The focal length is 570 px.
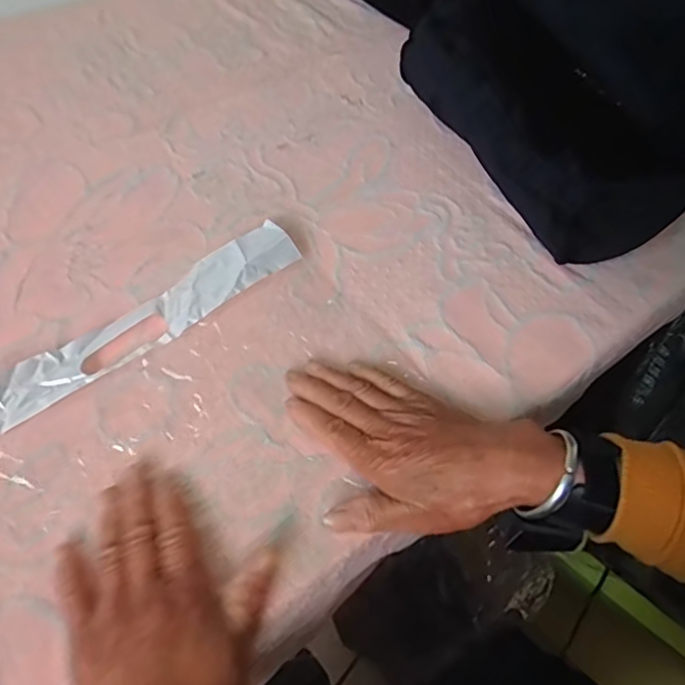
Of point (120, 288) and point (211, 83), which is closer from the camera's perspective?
point (120, 288)

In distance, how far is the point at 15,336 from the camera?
1.467ft

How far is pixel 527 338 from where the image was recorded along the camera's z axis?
1.443 feet

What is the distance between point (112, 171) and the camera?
55.9 centimetres

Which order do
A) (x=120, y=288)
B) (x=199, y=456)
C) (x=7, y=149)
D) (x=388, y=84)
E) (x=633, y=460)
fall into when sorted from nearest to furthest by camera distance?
1. (x=633, y=460)
2. (x=199, y=456)
3. (x=120, y=288)
4. (x=7, y=149)
5. (x=388, y=84)

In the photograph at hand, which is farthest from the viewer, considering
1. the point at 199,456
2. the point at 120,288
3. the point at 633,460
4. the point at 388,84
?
the point at 388,84

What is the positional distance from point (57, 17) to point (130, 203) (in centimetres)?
39.4

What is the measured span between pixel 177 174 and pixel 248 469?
1.040 ft

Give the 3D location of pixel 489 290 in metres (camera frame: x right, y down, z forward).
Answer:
(0.124, -0.044, 0.471)

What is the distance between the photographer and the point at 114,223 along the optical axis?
0.520m

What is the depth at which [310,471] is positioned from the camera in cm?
38.7

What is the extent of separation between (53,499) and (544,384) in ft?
1.119

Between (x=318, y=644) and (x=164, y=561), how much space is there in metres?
0.450

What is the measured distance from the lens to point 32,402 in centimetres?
40.1

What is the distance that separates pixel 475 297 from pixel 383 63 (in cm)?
36.8

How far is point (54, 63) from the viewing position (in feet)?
2.205

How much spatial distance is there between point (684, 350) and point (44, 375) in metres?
0.630

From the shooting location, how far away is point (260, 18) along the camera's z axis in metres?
0.745

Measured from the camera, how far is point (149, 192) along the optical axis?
543mm

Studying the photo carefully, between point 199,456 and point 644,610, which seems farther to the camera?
point 644,610

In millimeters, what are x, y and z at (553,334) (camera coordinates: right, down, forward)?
(167, -7, 441)

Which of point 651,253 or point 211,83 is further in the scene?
point 211,83

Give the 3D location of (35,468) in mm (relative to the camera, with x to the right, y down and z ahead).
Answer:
(-196, 80, 386)
